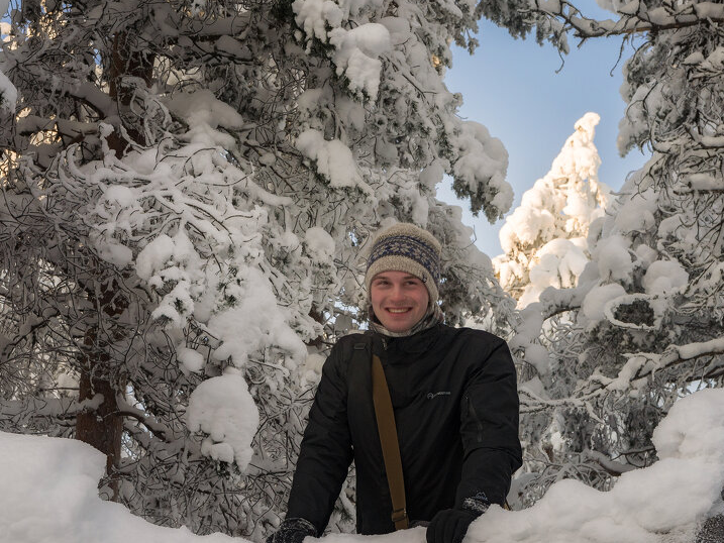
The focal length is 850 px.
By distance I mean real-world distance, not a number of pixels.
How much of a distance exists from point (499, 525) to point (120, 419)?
5.83 m

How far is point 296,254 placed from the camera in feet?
22.5

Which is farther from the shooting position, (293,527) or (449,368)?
(449,368)

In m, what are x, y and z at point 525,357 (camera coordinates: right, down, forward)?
(2.19, 1.16, 11.42)

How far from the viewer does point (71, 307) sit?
6.59m

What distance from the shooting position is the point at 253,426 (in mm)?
5773

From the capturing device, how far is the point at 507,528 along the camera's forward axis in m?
2.29

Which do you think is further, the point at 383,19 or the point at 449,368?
the point at 383,19

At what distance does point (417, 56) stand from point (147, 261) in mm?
3480

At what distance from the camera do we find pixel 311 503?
117 inches

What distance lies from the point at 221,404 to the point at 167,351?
95cm

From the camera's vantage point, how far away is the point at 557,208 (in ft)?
116

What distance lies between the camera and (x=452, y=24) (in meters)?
9.51

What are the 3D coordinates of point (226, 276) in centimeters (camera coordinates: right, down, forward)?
(-88, 3, 546)

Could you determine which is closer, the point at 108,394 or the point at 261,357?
the point at 261,357

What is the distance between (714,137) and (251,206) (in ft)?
13.7

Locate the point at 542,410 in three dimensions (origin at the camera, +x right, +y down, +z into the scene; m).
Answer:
(1.75, 1.35, 8.22)

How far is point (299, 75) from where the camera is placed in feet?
26.5

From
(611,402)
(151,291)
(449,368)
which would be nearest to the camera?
(449,368)

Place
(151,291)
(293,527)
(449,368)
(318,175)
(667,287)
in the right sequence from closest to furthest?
(293,527), (449,368), (151,291), (318,175), (667,287)

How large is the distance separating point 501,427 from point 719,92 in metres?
6.75

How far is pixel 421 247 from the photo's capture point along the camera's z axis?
11.1 feet

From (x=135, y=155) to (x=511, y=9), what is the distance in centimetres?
639
